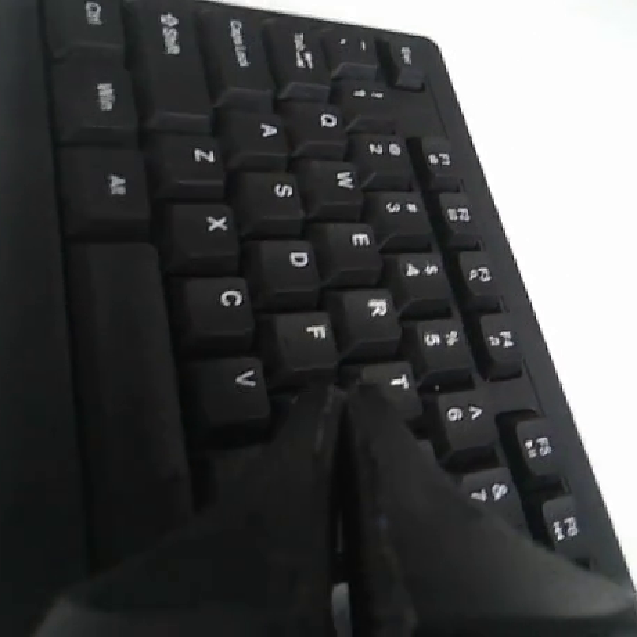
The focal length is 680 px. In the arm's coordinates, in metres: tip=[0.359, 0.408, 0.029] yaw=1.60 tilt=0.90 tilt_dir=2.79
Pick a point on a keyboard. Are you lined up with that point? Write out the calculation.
Keyboard: pixel (225, 207)
Going straight down, the gripper lands at: (286, 489)
Offset right in the image ≈ -0.018 m
Offset up in the image ≈ 0.064 m
Image right, in the arm's axes = (cos(yaw), sin(yaw)) = (cos(1.60), sin(1.60)) = (-0.029, 1.000)
Image up, in the arm's axes = (-sin(yaw), cos(yaw)) = (-1.000, -0.029)
Move = offset right × image right + offset up × image up = -0.018 × (-0.029, 1.000) + 0.064 × (-1.000, -0.029) = (-0.063, -0.020) m
Goal = tip + move = (0.359, 0.408) + (-0.063, -0.020) = (0.296, 0.388) m
Distance to move = √((-0.063)² + (-0.020)²) = 0.066 m
Lined up (within 0.02 m)? 0.066 ≥ 0.02, so no
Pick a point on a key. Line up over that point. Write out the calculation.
Key: pixel (104, 197)
Going straight down, the gripper lands at: (286, 489)
Offset right in the image ≈ -0.045 m
Offset up in the image ≈ 0.059 m
Image right, in the arm's axes = (cos(yaw), sin(yaw)) = (cos(1.60), sin(1.60)) = (-0.029, 1.000)
Image up, in the arm's axes = (-sin(yaw), cos(yaw)) = (-1.000, -0.029)
Move = offset right × image right + offset up × image up = -0.045 × (-0.029, 1.000) + 0.059 × (-1.000, -0.029) = (-0.058, -0.047) m
Goal = tip + move = (0.359, 0.408) + (-0.058, -0.047) = (0.301, 0.361) m
Distance to move = √((-0.058)² + (-0.047)²) = 0.075 m
Lined up before moving (within 0.02 m)? 0.075 ≥ 0.02, so no
